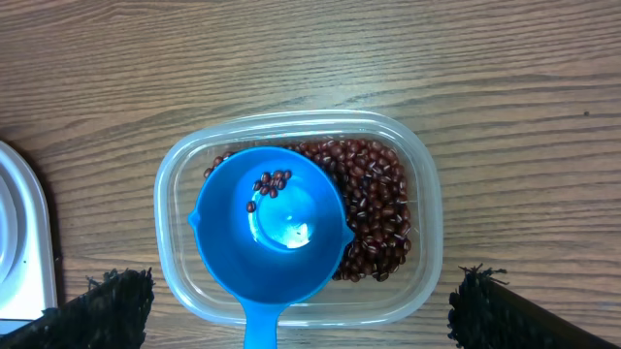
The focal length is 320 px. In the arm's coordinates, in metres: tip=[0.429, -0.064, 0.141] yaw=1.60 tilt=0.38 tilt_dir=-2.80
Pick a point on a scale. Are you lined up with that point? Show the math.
Scale: at (26, 257)
Spot straight below the gripper: (327, 222)
Gap right in the image ≈ -0.249 m
Gap up in the image ≈ -0.047 m
Image right, in the arm's axes = (cos(yaw), sin(yaw)) = (cos(1.60), sin(1.60)) = (-0.029, 1.000)
Image up, in the arm's axes = (-sin(yaw), cos(yaw)) = (-1.000, -0.029)
Move = gap right * image right + gap up * image up = -0.249 * (-0.029, 1.000) + (-0.047) * (-1.000, -0.029) = (0.054, -0.248) m
New position = tip + move = (0.429, -0.064) + (0.054, -0.248) = (0.483, -0.312) m
Length of the move = sqrt(0.054^2 + (-0.248)^2) = 0.254 m
Lined up (within 0.02 m)? 0.254 >= 0.02, so no
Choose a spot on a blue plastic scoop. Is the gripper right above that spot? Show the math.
Blue plastic scoop: at (270, 248)
Spot straight below the gripper: (327, 222)
Gap right in the image ≈ -0.042 m
Gap up in the image ≈ -0.027 m
Image right, in the arm's axes = (cos(yaw), sin(yaw)) = (cos(1.60), sin(1.60)) = (-0.029, 1.000)
Image up, in the arm's axes = (-sin(yaw), cos(yaw)) = (-1.000, -0.029)
Move = gap right * image right + gap up * image up = -0.042 * (-0.029, 1.000) + (-0.027) * (-1.000, -0.029) = (0.028, -0.041) m
New position = tip + move = (0.429, -0.064) + (0.028, -0.041) = (0.457, -0.105) m
Length of the move = sqrt(0.028^2 + (-0.041)^2) = 0.050 m
Lined up (within 0.02 m)? 0.050 >= 0.02, so no
